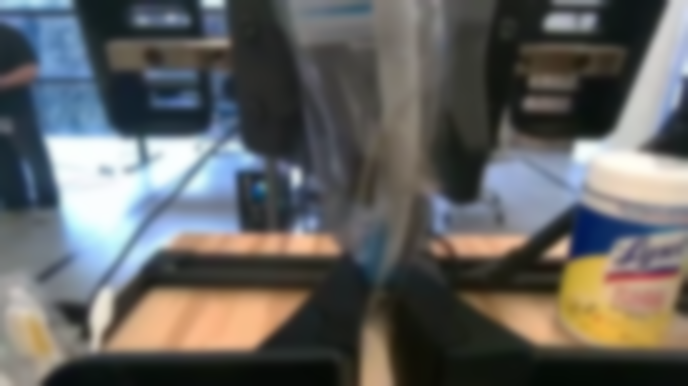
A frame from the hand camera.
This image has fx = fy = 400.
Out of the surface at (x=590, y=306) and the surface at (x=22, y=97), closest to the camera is the surface at (x=590, y=306).
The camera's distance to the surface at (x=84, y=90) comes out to 15 feet.
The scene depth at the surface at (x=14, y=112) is 9 feet.
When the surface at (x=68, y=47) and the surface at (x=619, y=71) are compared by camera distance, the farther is the surface at (x=68, y=47).
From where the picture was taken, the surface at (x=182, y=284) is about 2 feet away.
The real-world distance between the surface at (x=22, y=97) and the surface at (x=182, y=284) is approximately 11 feet.
